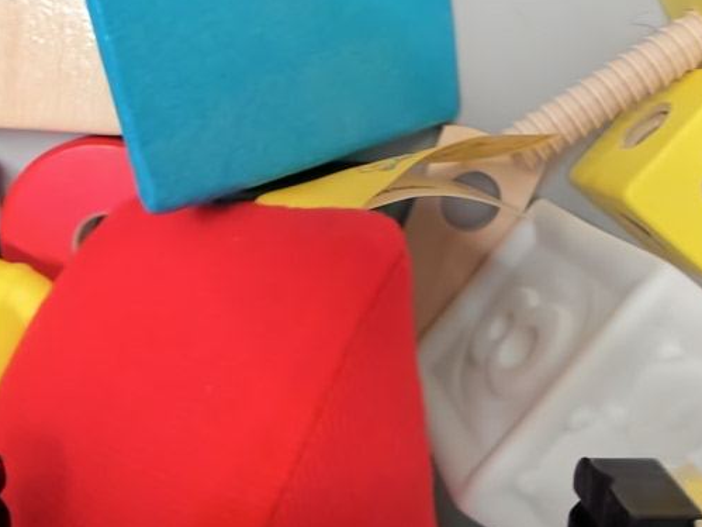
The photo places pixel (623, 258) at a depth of 129 mm.
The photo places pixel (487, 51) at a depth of 168 mm.
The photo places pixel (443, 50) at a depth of 162 mm.
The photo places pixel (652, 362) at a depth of 126 mm.
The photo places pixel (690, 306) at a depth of 123 mm.
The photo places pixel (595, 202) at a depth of 169 mm.
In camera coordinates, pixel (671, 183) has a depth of 143 mm.
